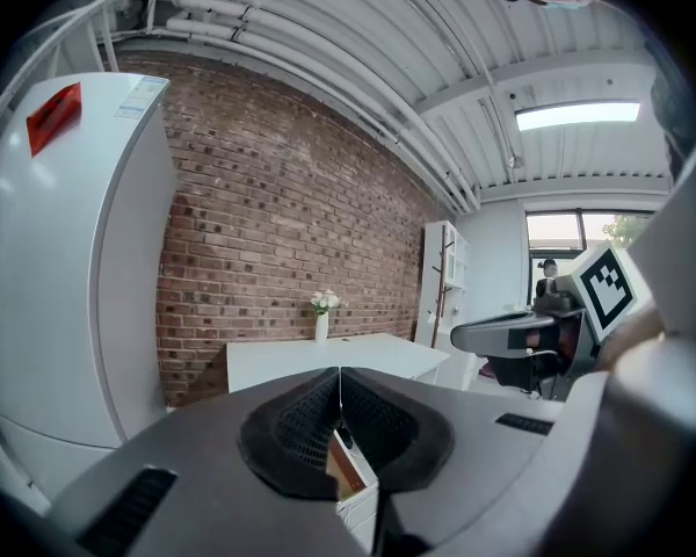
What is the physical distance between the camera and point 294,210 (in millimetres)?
1014

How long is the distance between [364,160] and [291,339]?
5.143ft

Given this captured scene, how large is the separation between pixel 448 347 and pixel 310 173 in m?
1.89

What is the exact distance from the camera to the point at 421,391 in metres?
0.07

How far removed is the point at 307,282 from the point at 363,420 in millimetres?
1044

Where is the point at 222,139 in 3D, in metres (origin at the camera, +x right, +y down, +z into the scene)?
(-0.703, -0.792, 0.710)

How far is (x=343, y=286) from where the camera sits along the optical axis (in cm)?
127.1

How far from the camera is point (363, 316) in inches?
55.40

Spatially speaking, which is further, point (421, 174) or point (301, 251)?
point (421, 174)

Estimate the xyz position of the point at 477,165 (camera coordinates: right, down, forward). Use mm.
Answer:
(1943, -1706, 2044)

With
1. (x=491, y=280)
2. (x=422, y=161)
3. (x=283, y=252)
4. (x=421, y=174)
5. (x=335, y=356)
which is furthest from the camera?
(x=491, y=280)

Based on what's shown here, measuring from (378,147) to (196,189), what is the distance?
1.64m

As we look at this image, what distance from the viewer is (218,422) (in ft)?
0.14

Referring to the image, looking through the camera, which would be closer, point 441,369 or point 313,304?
point 313,304

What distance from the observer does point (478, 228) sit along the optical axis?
8.488ft

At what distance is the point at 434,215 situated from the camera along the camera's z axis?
2.31 meters

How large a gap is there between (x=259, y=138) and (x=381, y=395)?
4.335ft

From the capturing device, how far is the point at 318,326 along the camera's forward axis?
105.7 cm

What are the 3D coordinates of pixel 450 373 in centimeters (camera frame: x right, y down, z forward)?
(99.4, 90.5, 143.2)

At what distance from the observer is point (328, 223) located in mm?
1178

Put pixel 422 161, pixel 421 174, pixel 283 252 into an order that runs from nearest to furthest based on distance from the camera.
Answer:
pixel 283 252, pixel 422 161, pixel 421 174

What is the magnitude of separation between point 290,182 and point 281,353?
0.99 m

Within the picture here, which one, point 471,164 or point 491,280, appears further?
point 491,280
